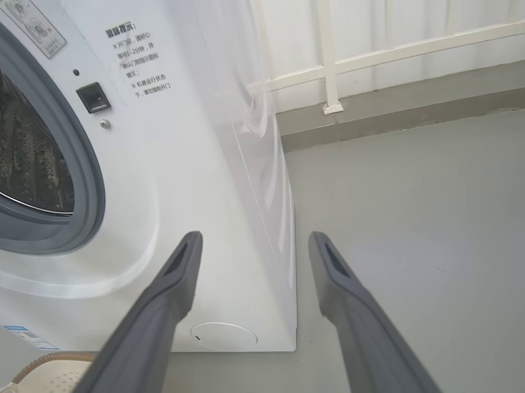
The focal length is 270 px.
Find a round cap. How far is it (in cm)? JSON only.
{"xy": [223, 336], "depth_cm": 40.7}
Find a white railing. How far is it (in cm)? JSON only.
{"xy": [329, 66], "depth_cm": 87.8}
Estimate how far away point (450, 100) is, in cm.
82.7
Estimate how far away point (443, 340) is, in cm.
40.1
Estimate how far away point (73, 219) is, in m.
0.307
